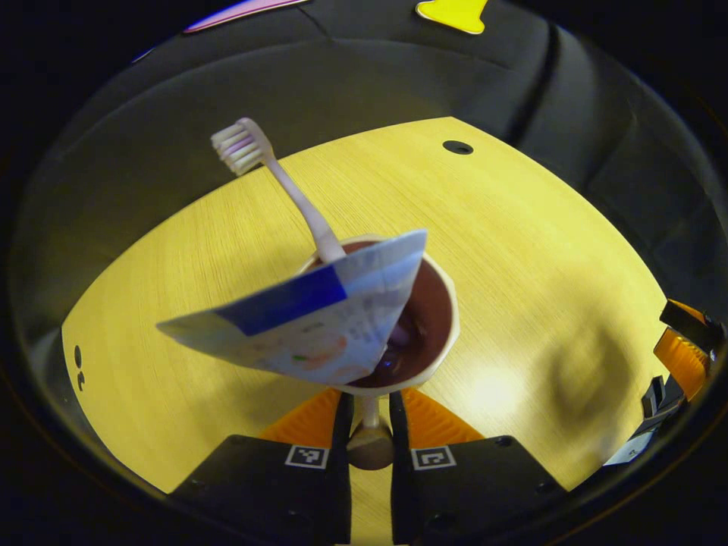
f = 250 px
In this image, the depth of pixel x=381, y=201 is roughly 10.4 inches.
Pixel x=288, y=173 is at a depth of 12.0 inches.
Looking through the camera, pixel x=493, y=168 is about 11.6 inches away.
